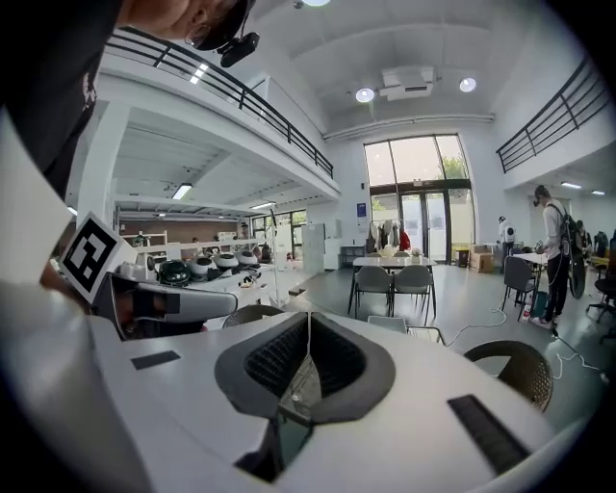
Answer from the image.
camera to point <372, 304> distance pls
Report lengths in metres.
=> Approximately 2.199 metres
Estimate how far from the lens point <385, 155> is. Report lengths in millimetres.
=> Approximately 4337 millimetres
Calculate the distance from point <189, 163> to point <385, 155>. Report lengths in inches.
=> Approximately 220.9 inches
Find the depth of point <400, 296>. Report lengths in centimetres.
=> Approximately 235.8 centimetres
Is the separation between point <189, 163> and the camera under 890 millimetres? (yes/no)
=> No
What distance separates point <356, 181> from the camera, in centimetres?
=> Approximately 476.4 centimetres
